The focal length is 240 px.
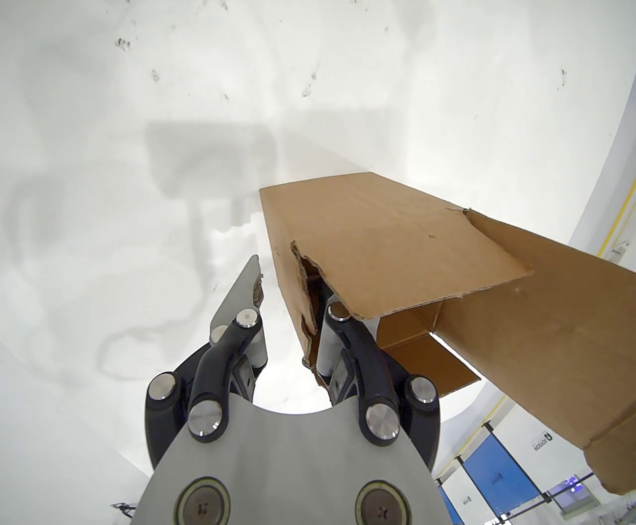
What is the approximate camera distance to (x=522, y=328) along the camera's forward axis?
0.289 feet

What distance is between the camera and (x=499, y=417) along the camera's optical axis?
295.5cm

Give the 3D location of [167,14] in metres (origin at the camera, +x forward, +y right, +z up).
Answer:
(0.102, -0.061, 0.112)

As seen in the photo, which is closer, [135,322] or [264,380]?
[135,322]

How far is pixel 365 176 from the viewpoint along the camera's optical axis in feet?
0.512

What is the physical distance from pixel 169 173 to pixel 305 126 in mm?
84

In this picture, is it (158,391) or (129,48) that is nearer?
(158,391)

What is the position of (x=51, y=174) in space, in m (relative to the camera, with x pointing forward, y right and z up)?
(0.121, -0.132, 0.043)

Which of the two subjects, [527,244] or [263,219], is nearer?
[527,244]

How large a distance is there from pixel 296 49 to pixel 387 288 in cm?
13.3

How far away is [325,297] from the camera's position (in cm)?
9.4

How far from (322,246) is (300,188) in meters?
0.072

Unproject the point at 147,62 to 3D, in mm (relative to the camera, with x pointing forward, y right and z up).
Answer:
(110, -73, 93)

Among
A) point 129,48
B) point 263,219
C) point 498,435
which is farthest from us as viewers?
point 498,435

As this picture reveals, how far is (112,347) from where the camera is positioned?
0.184m

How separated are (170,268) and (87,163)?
0.246 ft

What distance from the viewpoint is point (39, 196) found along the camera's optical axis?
124 millimetres

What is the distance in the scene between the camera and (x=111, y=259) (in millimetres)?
151

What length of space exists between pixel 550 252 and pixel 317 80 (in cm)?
13.7

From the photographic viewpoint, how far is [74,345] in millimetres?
174

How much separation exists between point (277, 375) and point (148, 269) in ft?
0.551

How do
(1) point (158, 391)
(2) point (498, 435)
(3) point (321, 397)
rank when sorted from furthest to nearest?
(2) point (498, 435) → (3) point (321, 397) → (1) point (158, 391)

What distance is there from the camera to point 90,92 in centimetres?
10.9
